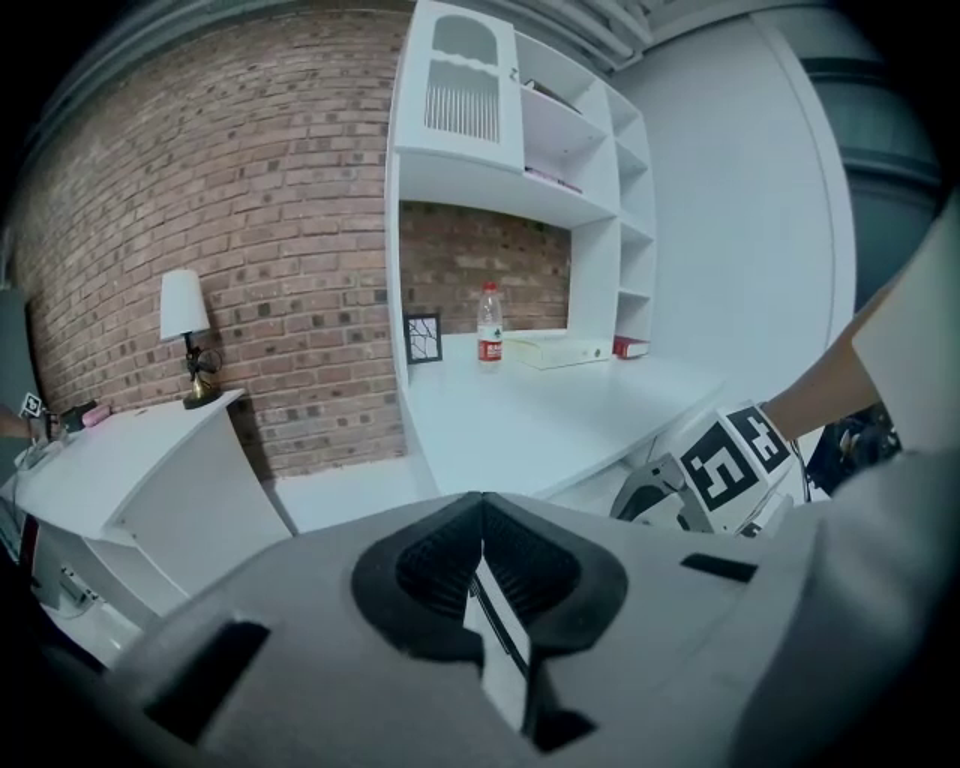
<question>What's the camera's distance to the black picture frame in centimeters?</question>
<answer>68.8cm.</answer>
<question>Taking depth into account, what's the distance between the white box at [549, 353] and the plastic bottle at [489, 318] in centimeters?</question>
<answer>20.1cm.</answer>
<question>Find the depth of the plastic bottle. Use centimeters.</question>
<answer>53.9cm.</answer>
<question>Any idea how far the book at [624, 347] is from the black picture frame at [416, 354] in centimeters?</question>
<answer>72.0cm.</answer>
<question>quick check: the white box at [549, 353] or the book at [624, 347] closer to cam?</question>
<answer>The white box.</answer>
